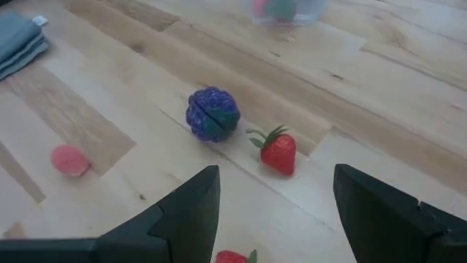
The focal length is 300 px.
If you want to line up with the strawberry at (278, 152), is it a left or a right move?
Right
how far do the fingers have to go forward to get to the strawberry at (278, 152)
Approximately 5.2in
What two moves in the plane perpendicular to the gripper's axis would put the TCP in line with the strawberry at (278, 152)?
Right: 0.5in, down: 2.2in
